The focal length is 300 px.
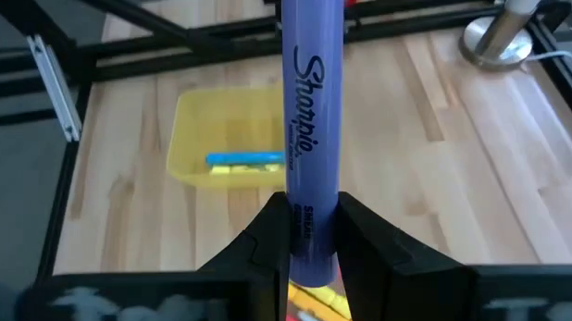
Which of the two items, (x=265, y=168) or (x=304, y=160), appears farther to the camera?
(x=265, y=168)

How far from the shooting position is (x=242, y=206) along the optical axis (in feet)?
1.31

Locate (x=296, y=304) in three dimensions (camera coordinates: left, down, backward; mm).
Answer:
(-12, 159, -332)

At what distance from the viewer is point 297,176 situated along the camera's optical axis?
9.1 cm

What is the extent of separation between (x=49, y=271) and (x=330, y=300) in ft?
1.16

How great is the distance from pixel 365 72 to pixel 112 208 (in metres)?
0.42

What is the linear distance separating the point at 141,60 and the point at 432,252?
557mm

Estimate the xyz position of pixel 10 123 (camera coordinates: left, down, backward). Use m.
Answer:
(0.454, -0.061, -0.494)

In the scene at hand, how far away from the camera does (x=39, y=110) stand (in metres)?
0.50

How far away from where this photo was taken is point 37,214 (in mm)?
419

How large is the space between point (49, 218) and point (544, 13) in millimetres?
800

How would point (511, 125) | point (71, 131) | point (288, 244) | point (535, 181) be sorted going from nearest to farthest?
point (288, 244) → point (535, 181) → point (511, 125) → point (71, 131)

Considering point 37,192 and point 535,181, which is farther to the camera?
point 37,192

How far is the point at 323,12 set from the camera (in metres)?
0.08

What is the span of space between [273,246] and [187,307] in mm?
34

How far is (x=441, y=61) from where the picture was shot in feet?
1.54

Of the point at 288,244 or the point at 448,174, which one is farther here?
the point at 448,174

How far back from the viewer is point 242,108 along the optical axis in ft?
1.45

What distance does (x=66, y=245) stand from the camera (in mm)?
396

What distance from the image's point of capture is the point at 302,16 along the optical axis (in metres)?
0.08

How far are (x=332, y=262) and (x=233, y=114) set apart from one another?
37.8 centimetres

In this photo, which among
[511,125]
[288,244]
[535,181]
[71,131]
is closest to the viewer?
[288,244]

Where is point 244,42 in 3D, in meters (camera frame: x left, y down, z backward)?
(0.068, -0.196, -0.496)
